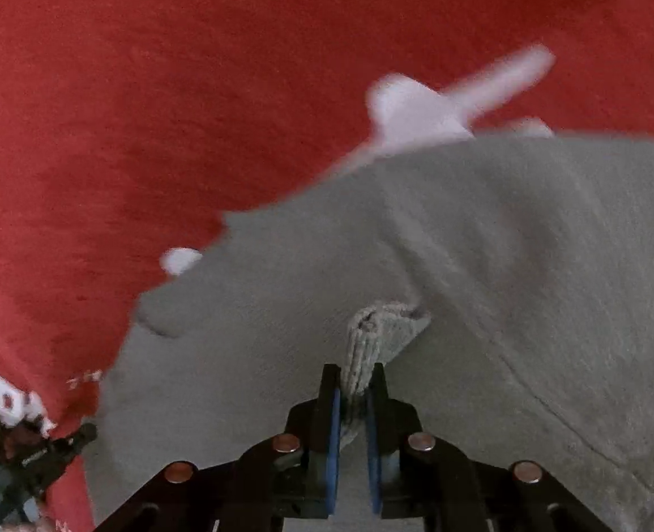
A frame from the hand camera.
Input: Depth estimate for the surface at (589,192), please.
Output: About 4.3 inches from the camera.
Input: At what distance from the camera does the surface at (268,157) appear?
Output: I'd say 8.5 inches.
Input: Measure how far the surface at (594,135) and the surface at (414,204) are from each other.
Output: Approximately 3.7 inches.
